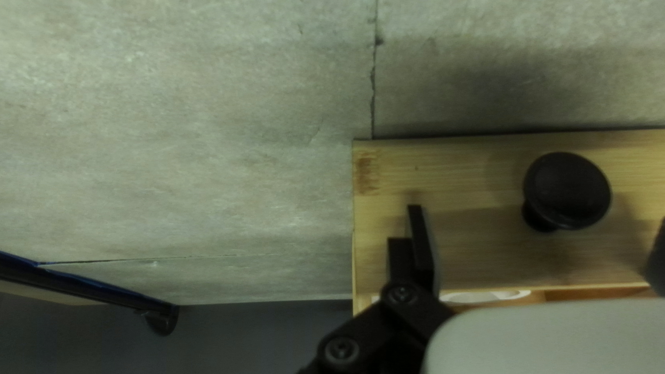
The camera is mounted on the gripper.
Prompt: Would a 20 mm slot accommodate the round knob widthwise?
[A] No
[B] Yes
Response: A

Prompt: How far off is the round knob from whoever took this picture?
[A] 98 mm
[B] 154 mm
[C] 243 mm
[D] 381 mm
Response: B

